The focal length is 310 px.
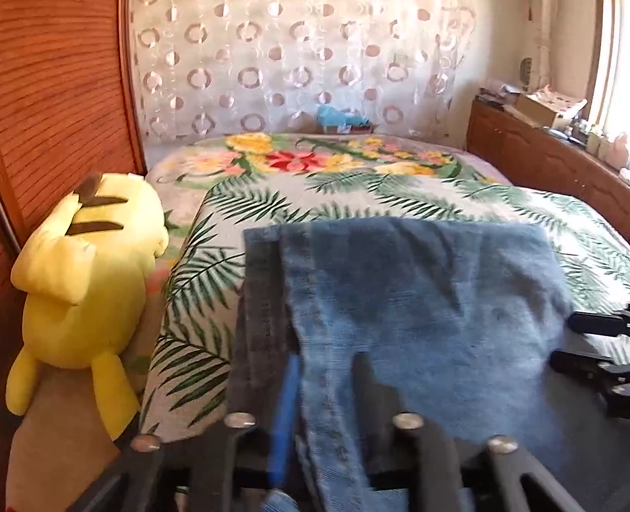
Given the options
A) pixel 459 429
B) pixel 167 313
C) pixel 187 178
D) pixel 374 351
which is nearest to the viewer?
pixel 459 429

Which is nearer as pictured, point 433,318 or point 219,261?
point 433,318

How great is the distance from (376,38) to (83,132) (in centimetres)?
172.5

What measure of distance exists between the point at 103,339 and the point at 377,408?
424mm

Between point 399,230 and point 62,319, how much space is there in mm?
412

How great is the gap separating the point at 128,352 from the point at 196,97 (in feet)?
5.80

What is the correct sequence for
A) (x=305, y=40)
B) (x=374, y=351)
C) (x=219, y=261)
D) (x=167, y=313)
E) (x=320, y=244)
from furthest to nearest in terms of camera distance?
(x=305, y=40) → (x=219, y=261) → (x=167, y=313) → (x=320, y=244) → (x=374, y=351)

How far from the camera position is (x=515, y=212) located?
1.169ft

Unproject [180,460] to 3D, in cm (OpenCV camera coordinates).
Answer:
(-3.4, 4.9, 6.0)

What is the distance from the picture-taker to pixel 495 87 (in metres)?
1.67

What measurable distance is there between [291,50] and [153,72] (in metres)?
0.86

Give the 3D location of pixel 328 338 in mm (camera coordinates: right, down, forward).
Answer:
(6, 41, 150)

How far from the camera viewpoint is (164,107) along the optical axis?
5.500 ft

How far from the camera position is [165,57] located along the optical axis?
1.47 m

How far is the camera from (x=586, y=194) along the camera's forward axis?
3.556 feet

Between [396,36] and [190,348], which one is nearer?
[190,348]

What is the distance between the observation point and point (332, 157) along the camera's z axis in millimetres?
1146

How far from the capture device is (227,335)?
19.6cm

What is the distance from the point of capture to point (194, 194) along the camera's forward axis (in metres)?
0.78

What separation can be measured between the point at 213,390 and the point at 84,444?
1.104ft

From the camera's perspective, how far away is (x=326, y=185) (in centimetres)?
36.8

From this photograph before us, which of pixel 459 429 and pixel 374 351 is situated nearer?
pixel 459 429

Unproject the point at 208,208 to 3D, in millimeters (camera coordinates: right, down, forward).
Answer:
(-113, -51, 318)
